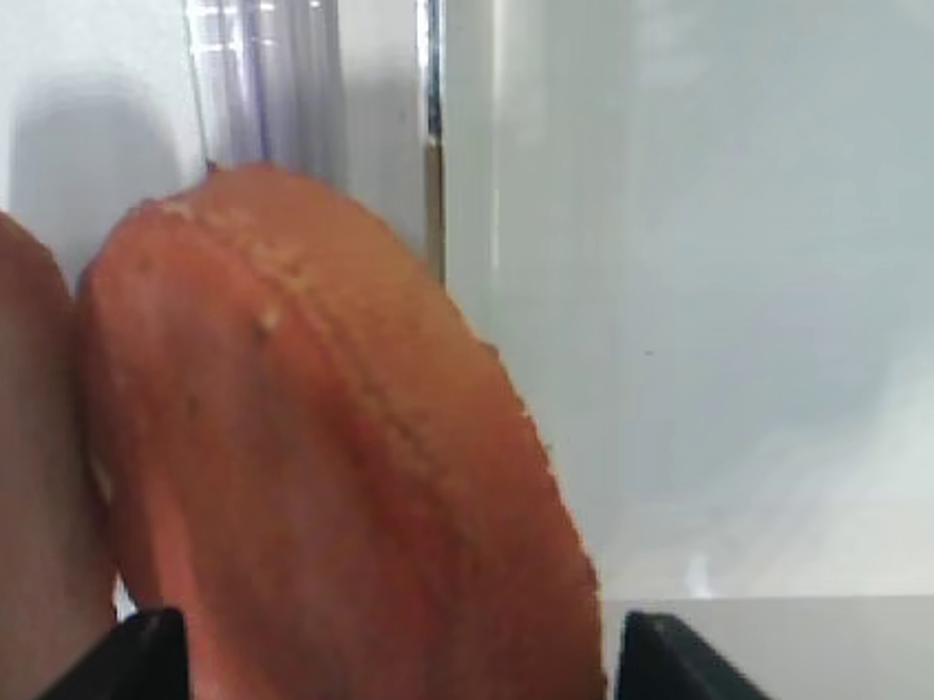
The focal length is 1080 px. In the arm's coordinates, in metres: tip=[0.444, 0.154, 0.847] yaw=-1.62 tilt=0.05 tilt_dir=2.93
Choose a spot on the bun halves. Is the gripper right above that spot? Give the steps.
Bun halves: at (327, 586)
Going straight down, the gripper lands at: (404, 654)
Gap right in the image ≈ -0.009 m
Gap up in the image ≈ 0.011 m
Image right, in the arm's axes = (cos(yaw), sin(yaw)) = (cos(-1.62), sin(-1.62)) = (-0.049, -0.999)
Image up, in the arm's axes = (-sin(yaw), cos(yaw)) = (0.999, -0.049)
Move = gap right · image right + gap up · image up = -0.009 · (-0.049, -0.999) + 0.011 · (0.999, -0.049) = (0.011, 0.008) m
Target = tip + move = (0.444, 0.154) + (0.011, 0.008) = (0.455, 0.162) m
Distance to move = √(0.011² + 0.008²) = 0.014 m
Lined up (within 0.02 m)? 0.014 < 0.02, so yes
